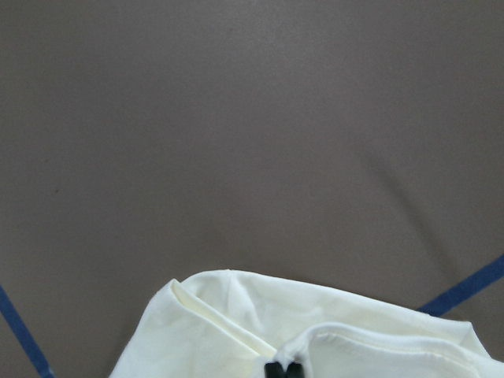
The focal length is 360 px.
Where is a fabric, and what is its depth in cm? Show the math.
Pixel: (217, 323)
Edges: (139, 324), (470, 324)
Apparent size = 470 - 139 = 331 px
Real size ≈ 18.7 cm
Depth = focal length * real size / apparent size = 360 * 18.7 / 331 = 20.3 cm
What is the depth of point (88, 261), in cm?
23.6
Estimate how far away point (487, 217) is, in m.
0.20
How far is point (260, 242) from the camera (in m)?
0.22
